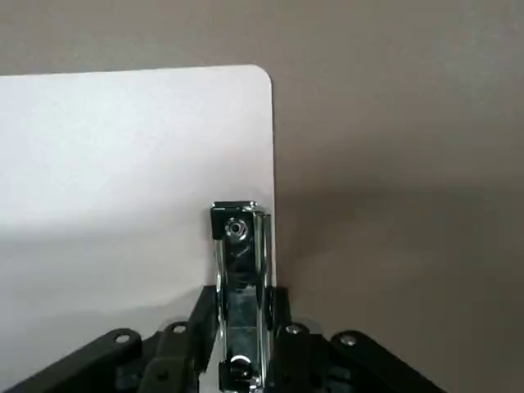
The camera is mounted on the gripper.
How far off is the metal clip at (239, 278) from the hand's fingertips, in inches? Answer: 0.9in
